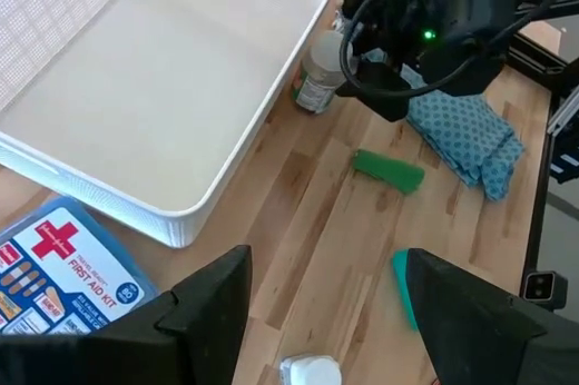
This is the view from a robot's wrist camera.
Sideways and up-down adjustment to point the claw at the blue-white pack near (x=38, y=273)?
Left: 0.264 m; down: 0.125 m.
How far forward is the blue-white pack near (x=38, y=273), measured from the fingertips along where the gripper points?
Approximately 0.202 m.
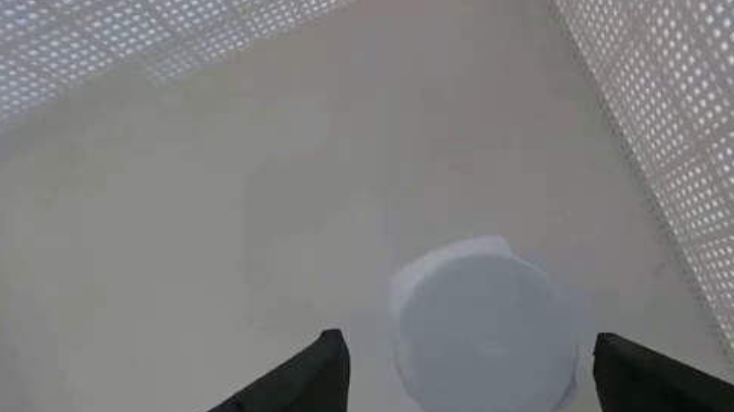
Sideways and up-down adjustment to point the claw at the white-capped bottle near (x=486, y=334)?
Right: 0.001 m; up: 0.003 m.
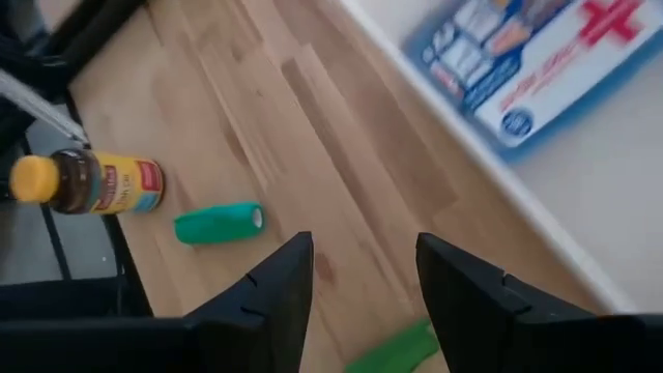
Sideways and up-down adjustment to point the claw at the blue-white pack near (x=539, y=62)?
Right: 0.134 m; up: 0.056 m.
